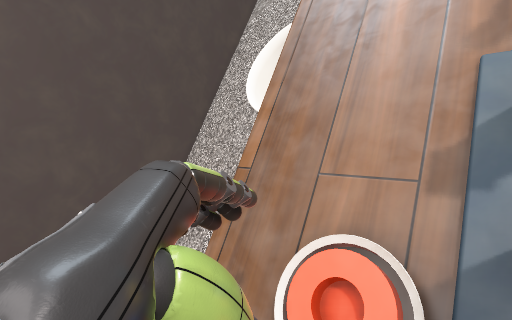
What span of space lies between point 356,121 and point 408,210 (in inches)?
4.55

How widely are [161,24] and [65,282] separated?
1907 millimetres

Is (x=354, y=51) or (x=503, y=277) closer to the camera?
(x=503, y=277)

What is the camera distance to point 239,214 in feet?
0.735

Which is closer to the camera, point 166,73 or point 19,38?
point 19,38

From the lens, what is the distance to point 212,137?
1.846 m

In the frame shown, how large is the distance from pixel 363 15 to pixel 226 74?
1.769m

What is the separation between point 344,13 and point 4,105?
1.379 meters

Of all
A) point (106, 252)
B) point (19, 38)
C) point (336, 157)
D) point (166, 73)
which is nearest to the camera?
point (106, 252)

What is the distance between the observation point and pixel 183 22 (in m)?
1.836

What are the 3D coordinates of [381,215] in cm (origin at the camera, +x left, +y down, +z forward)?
(-11.3, 5.0, 27.3)

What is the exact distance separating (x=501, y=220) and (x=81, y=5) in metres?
1.729

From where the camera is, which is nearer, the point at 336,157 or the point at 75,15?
the point at 336,157

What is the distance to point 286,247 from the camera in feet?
1.029

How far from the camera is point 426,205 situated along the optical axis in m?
0.255

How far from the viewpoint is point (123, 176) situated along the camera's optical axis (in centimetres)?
159.2

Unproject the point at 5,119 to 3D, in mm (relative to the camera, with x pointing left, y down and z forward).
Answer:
(1010, -163, 1217)

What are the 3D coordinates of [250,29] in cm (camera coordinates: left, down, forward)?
(4.0, -94.8, 219.2)

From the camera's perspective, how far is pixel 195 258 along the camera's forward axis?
9.8 centimetres

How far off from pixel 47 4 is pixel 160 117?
0.705 metres

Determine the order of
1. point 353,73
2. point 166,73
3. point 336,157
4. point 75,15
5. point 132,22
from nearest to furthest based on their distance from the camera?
point 336,157 < point 353,73 < point 75,15 < point 132,22 < point 166,73

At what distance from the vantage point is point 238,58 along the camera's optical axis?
2.101m

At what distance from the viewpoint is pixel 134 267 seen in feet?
0.264
